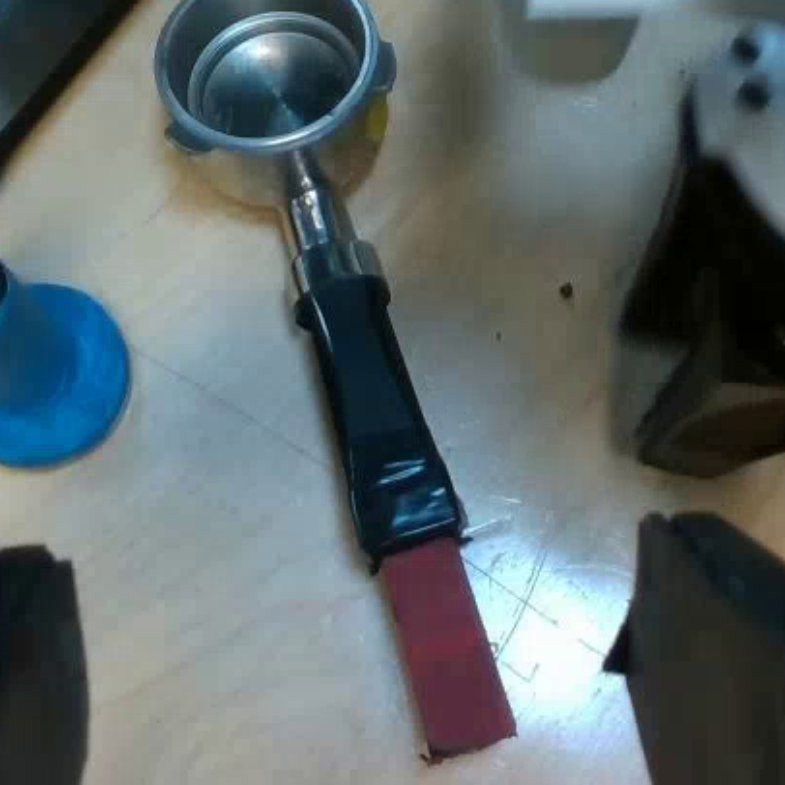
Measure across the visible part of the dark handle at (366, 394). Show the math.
Actual span ≈ 7.1 cm
Endpoints: (329, 281), (416, 543)
Apparent span = √((416 - 329)² + (543 - 281)²) = 276 px
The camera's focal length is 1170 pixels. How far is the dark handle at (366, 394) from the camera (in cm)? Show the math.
Distance from the camera = focal length × actual span / apparent span = 1170 × 7.1 / 276 = 30.1 cm
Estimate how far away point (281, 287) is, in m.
0.328
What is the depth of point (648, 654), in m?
0.116
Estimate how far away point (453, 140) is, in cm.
33.9
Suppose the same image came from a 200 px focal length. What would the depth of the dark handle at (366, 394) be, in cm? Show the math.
Distance from the camera = focal length × actual span / apparent span = 200 × 7.1 / 276 = 5.1 cm
